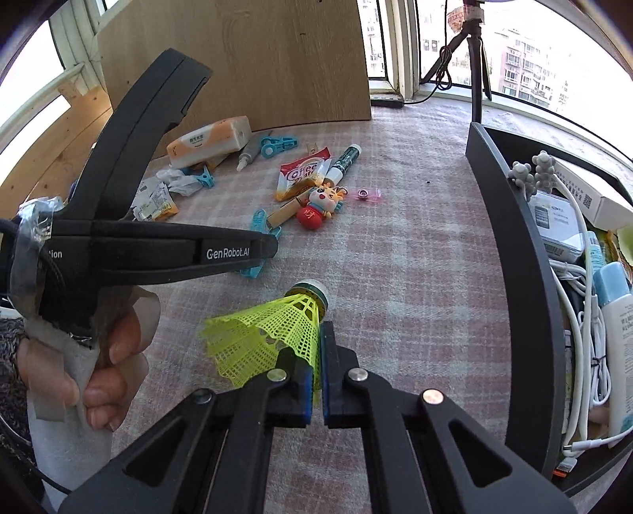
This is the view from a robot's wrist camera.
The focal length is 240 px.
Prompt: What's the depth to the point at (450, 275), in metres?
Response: I'd estimate 0.16 metres.

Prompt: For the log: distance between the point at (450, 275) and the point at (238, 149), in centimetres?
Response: It's about 29 centimetres.

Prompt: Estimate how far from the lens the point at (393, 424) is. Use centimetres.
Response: Depth: 5 centimetres.

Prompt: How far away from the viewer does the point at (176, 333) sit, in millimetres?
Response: Estimated at 181 millimetres.

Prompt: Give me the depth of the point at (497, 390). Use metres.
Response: That's 0.11 metres.

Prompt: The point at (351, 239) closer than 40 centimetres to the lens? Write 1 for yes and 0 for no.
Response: 1

